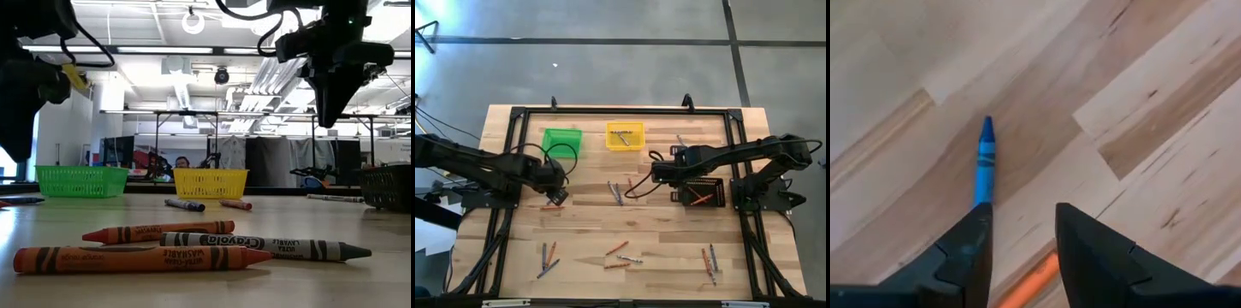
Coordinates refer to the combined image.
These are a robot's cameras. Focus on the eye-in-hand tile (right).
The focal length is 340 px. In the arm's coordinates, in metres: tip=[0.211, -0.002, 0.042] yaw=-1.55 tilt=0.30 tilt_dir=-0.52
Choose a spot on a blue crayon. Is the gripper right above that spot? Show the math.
Blue crayon: at (986, 165)
Spot straight below the gripper: (1000, 189)
Gap right in the picture ≈ -0.008 m
Gap up in the picture ≈ 0.013 m
Picture right, in the arm's axes = (cos(yaw), sin(yaw)) = (cos(-1.55), sin(-1.55)) = (0.021, -1.000)
Picture up, in the arm's axes = (-sin(yaw), cos(yaw)) = (1.000, 0.021)
Move = gap right * picture right + gap up * picture up = -0.008 * (0.021, -1.000) + 0.013 * (1.000, 0.021) = (0.013, 0.008) m
Goal = tip + move = (0.211, -0.002) + (0.013, 0.008) = (0.224, 0.006) m
Length of the move = sqrt(0.013^2 + 0.008^2) = 0.015 m
Lined up (within 0.02 m)? 0.015 < 0.02, so yes
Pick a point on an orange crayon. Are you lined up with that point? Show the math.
Orange crayon: at (1020, 293)
Spot straight below the gripper: (1000, 189)
Gap right in the picture ≈ 0.011 m
Gap up in the picture ≈ -0.056 m
Picture right, in the arm's axes = (cos(yaw), sin(yaw)) = (cos(-1.55), sin(-1.55)) = (0.021, -1.000)
Picture up, in the arm's axes = (-sin(yaw), cos(yaw)) = (1.000, 0.021)
Move = gap right * picture right + gap up * picture up = 0.011 * (0.021, -1.000) + (-0.056) * (1.000, 0.021) = (-0.056, -0.012) m
Goal = tip + move = (0.211, -0.002) + (-0.056, -0.012) = (0.155, -0.014) m
Length of the move = sqrt((-0.056)^2 + (-0.012)^2) = 0.057 m
Lined up (within 0.02 m)? 0.057 >= 0.02, so no
